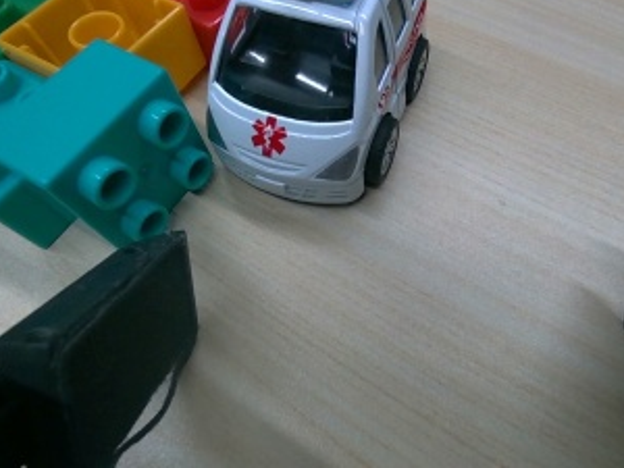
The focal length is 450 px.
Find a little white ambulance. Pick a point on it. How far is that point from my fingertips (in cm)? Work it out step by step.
Where the fingertips would meet: at (405, 244), depth ~ 11.2 cm
Little white ambulance: at (319, 61), depth ~ 9.3 cm
Ahead = object depth - fingertip depth = 9.3 - 11.2 = -1.9 cm
Right of the fingertips ~ -1.9 cm
Down from the fingertips ~ -3.9 cm
Distance = sqrt(ahead**2 + right**2 + down**2) = sqrt((-1.9)**2 + (-1.9)**2 + (-3.9)**2) = 4.7 cm
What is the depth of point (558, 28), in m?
0.14
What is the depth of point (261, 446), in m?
0.09
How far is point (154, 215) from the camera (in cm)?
10.0
